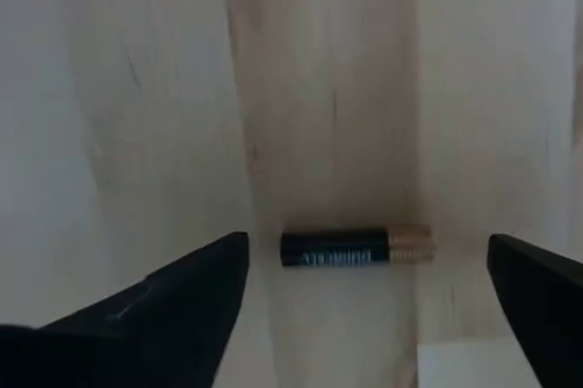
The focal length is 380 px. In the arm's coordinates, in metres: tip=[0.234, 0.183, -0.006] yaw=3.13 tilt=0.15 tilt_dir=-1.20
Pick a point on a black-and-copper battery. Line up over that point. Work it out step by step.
Black-and-copper battery: pixel (389, 244)
Going straight down, the gripper lands at: (368, 246)
Gap right in the picture ≈ 0.006 m
Gap up in the picture ≈ 0.001 m
Picture right, in the arm's axes = (cos(yaw), sin(yaw)) = (cos(3.13), sin(3.13)) = (-1.000, 0.012)
Picture up, in the arm's axes = (-sin(yaw), cos(yaw)) = (-0.012, -1.000)
Move = gap right * picture right + gap up * picture up = 0.006 * (-1.000, 0.012) + 0.001 * (-0.012, -1.000) = (-0.006, -0.001) m
Goal = tip + move = (0.234, 0.183) + (-0.006, -0.001) = (0.228, 0.182) m
Length of the move = sqrt((-0.006)^2 + (-0.001)^2) = 0.006 m
Lined up before the move (within 0.02 m)? 0.006 < 0.02, so yes
